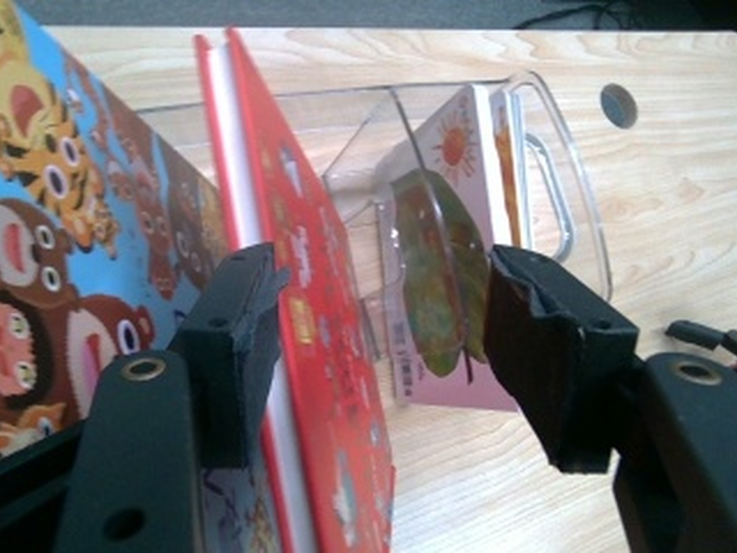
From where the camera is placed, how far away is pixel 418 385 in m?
0.33

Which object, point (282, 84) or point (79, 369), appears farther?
point (282, 84)

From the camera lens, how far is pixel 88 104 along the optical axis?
0.490 feet

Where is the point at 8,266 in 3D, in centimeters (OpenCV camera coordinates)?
(-7.0, -0.2, 9.2)

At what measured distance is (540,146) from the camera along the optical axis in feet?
0.95

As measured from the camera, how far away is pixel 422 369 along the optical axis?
0.32 meters

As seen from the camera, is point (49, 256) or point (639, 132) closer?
point (49, 256)

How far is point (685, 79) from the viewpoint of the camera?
58.0 centimetres

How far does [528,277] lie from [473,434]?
1.054 feet

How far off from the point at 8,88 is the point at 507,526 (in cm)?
40.6

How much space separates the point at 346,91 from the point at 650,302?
382 millimetres

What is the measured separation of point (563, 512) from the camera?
40.6cm

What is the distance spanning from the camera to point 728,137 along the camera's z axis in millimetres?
589

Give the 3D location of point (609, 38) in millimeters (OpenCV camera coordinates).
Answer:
(254, -253, 546)

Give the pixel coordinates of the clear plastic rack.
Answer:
(546,173)

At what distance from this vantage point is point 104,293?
0.422 ft

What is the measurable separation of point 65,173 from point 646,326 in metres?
0.50

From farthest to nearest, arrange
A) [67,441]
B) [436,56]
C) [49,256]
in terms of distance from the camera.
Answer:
[436,56], [49,256], [67,441]
